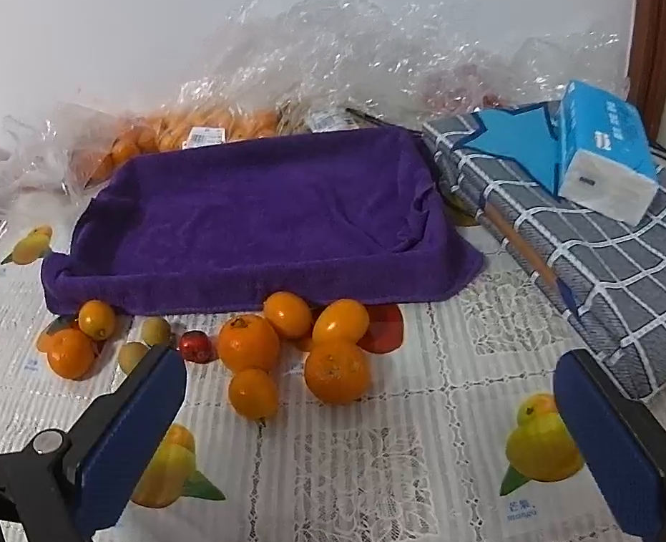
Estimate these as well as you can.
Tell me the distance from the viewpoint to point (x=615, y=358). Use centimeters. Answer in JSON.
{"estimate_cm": 24.5}
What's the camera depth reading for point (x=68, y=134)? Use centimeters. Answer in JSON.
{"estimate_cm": 42.6}
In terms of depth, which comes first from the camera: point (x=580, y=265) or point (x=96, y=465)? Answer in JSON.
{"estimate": "point (x=96, y=465)"}
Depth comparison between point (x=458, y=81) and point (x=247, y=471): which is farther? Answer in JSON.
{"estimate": "point (x=458, y=81)"}
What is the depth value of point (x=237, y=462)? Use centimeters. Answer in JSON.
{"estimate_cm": 25.4}
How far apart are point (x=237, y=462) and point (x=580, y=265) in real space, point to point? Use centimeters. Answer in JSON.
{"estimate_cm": 26.2}
